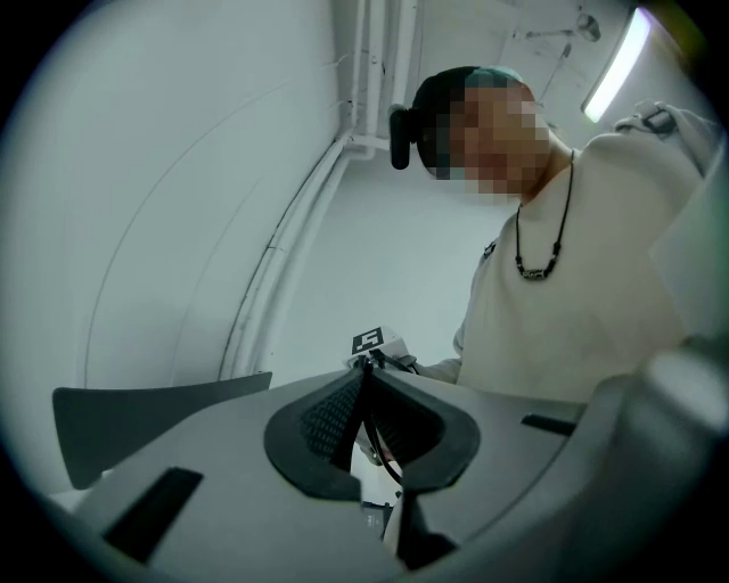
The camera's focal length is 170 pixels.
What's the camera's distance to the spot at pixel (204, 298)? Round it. 44 centimetres
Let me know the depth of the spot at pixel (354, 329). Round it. 89 centimetres
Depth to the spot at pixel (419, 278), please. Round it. 101 centimetres
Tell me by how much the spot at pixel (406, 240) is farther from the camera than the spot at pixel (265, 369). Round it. 37 centimetres
